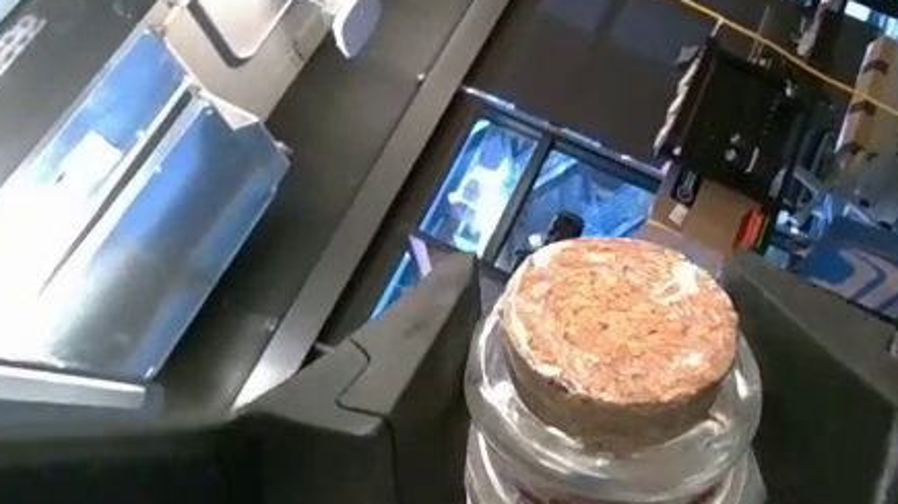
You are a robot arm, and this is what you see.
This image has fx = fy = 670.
Of the right or left border of the picture, which does the cork cap @ (618, 317) sit nearer to? -> Right.
Relative to the cork cap @ (618, 317), is steering to the right a move away from or toward it? -> Toward.
